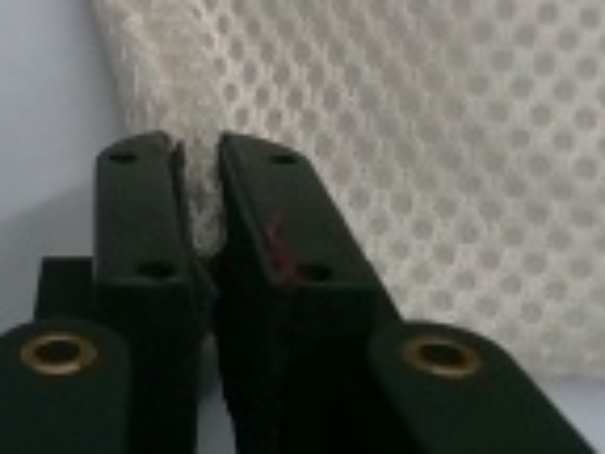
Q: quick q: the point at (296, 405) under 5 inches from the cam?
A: yes
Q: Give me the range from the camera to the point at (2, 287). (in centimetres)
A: The camera is 10.9 centimetres from the point at (2, 287).
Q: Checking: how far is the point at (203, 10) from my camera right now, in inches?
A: I'd say 4.7 inches.
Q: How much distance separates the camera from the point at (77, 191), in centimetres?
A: Its depth is about 11.2 centimetres.
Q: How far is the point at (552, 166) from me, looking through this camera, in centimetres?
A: The camera is 11.7 centimetres from the point at (552, 166).
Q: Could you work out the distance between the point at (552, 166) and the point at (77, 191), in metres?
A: 0.057 metres or so.
